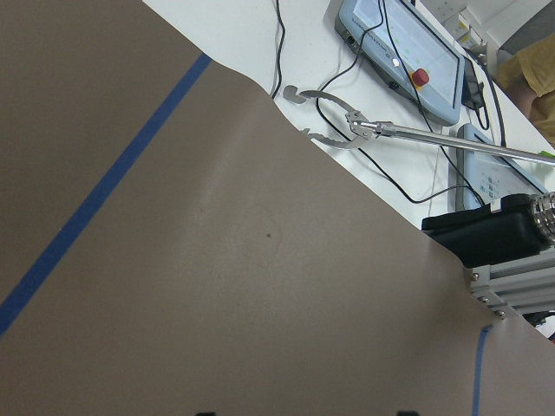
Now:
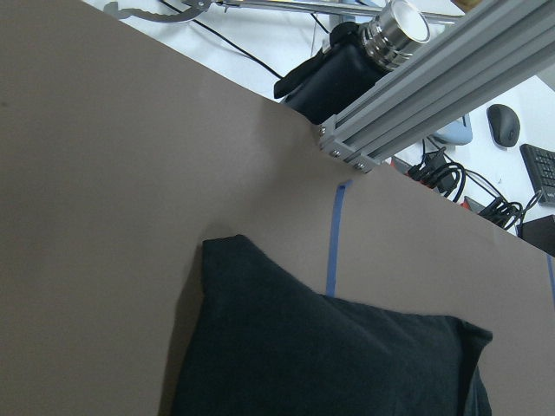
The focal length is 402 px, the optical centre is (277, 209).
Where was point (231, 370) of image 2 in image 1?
out of view
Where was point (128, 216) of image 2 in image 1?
[336, 344]
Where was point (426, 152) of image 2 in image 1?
hidden
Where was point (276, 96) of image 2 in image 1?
[423, 228]
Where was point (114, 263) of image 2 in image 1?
[326, 389]
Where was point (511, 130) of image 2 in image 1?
out of view
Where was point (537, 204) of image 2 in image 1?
out of view
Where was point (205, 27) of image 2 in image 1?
[361, 150]
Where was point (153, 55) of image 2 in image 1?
[356, 195]
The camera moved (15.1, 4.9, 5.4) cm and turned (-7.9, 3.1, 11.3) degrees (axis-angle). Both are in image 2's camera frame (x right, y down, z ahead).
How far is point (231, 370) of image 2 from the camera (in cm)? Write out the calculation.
In image 1: out of view, so can't triangulate
Depth by eye ≈ 28.4 cm
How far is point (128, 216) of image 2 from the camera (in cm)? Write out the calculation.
In image 1: (336, 344)
Lens distortion: small
Corrected for the turn = (336, 344) rotated by (7.9, -3.1, -11.3) degrees = (331, 273)
Parallax in x = 331 - 128 = 203 px
Pixels from centre = 331 - 277 = 54 px
Depth = (focal length · move right - pixels from centre · move ahead) / parallax = (402 · 15.1 - 54 · 5.4) / 203 = (6070.2 - 291.6) / 203 = 5778.6 / 203 = 28.5 cm
